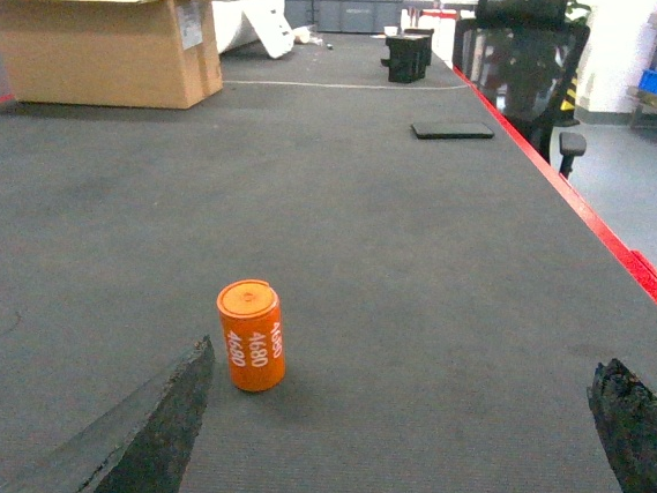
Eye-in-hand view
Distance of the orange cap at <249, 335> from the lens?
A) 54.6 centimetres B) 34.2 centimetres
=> B)
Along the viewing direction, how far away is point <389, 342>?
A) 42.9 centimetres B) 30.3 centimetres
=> A)
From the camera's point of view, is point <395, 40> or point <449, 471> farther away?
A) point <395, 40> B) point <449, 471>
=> A)
